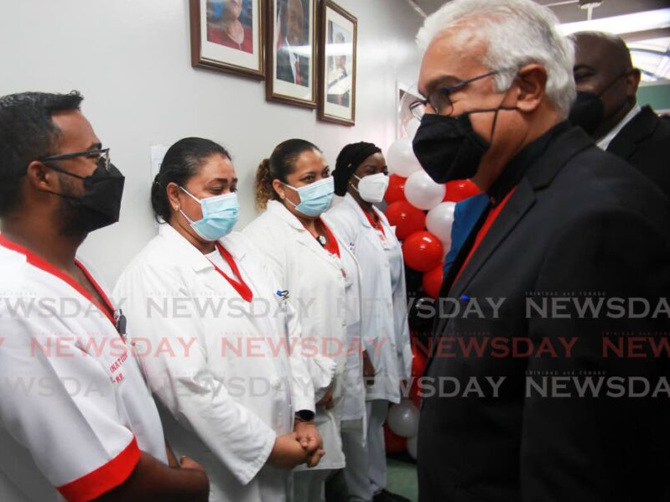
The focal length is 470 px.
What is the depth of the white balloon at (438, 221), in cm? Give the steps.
Edges: (448, 201), (442, 245)
True span ≈ 25.1 cm
Span in pixels = √((448 - 442)² + (245 - 201)²) = 44 px
Depth = focal length · true span / span in pixels = 470 · 25.1 / 44 = 268.1 cm
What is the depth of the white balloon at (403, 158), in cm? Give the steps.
Edges: (394, 142), (408, 177)
True span ≈ 24.6 cm
Span in pixels = √((408 - 394)² + (177 - 142)²) = 38 px
Depth = focal length · true span / span in pixels = 470 · 24.6 / 38 = 304.3 cm
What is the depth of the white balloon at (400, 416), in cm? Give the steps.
Edges: (405, 398), (405, 438)
True span ≈ 23.7 cm
Span in pixels = 438 - 398 = 40 px
Depth = focal length · true span / span in pixels = 470 · 23.7 / 40 = 278.5 cm
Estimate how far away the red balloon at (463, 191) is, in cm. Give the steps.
Edges: (443, 201), (478, 188)
True span ≈ 22.5 cm
Span in pixels = √((478 - 443)² + (201 - 188)²) = 37 px
Depth = focal length · true span / span in pixels = 470 · 22.5 / 37 = 285.8 cm
